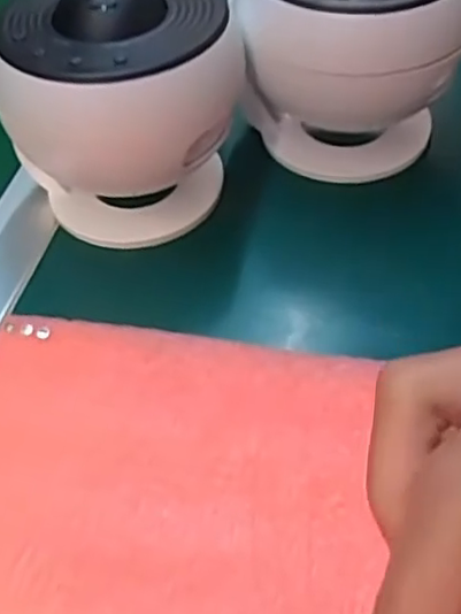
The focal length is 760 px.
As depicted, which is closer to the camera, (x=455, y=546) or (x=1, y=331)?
(x=455, y=546)

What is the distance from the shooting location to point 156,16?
0.326 metres

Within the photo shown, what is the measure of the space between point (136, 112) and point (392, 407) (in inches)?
7.44

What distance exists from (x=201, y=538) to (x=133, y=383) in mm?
71

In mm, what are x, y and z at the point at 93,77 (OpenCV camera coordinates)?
(-55, -92, 296)

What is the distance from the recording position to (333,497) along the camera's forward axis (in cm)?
28.3

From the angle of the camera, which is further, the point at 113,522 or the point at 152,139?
the point at 152,139

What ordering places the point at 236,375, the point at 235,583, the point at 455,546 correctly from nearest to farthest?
the point at 455,546 → the point at 235,583 → the point at 236,375

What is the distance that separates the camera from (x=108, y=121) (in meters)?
0.310

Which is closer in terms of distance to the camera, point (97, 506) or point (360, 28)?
point (97, 506)

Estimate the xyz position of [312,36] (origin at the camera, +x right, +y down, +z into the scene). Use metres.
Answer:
(0.035, -0.118, 0.323)

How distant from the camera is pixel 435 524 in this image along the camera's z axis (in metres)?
0.135

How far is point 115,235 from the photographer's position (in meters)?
0.378

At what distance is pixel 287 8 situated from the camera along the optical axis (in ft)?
1.071

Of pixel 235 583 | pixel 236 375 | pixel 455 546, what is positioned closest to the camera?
pixel 455 546

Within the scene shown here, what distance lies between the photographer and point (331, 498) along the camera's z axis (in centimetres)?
28.3

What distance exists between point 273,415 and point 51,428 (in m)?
0.089

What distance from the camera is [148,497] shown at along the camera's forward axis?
0.287 metres

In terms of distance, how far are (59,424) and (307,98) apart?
18.7cm

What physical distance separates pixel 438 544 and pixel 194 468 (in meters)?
0.168

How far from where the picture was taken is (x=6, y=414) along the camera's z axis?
31.2 cm

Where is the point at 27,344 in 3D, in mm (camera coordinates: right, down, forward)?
(-90, 16, 334)

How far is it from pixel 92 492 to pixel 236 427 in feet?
0.196
